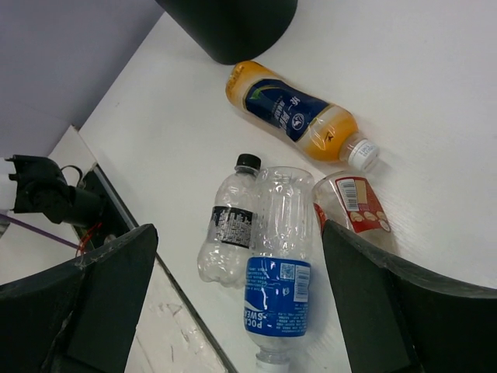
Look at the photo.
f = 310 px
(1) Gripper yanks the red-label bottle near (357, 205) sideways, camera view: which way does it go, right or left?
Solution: left
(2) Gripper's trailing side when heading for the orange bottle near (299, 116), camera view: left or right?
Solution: left
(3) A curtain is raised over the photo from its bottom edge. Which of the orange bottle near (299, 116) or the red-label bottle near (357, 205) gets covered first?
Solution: the red-label bottle
